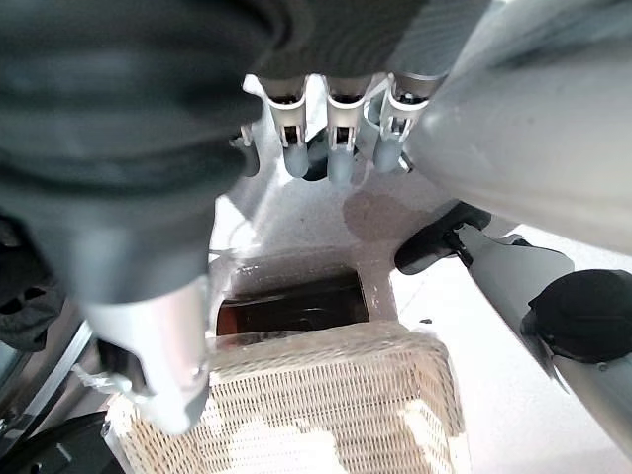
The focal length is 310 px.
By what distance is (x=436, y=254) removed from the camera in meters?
0.575

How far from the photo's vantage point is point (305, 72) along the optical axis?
3.18 inches

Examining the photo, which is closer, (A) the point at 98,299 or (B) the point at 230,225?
(A) the point at 98,299

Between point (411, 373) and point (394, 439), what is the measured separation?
0.339ft

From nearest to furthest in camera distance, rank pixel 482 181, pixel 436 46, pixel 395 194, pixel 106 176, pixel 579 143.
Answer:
pixel 106 176
pixel 436 46
pixel 579 143
pixel 482 181
pixel 395 194

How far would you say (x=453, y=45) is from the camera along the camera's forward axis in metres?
0.078

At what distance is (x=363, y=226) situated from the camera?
2.053ft

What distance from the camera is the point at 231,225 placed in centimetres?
62.2

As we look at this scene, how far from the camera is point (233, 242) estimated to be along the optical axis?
635mm

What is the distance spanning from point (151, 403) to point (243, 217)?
1.811 ft

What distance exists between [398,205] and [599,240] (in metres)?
0.452

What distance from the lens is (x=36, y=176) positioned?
48 millimetres

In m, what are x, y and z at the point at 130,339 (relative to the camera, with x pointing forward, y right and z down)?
(0.070, -0.043, 0.024)

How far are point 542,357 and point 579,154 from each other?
195mm

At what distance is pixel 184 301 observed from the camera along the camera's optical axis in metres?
0.071

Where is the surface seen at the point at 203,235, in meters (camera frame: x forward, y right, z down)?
(0.067, -0.024, 0.000)

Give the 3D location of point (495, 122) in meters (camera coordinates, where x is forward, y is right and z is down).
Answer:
(0.181, 0.099, -0.063)

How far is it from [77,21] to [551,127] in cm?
18.0

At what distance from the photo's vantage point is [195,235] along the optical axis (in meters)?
0.065

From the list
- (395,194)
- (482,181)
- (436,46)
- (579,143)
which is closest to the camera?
(436,46)

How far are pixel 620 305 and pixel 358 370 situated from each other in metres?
0.280

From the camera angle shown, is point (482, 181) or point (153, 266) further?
point (482, 181)
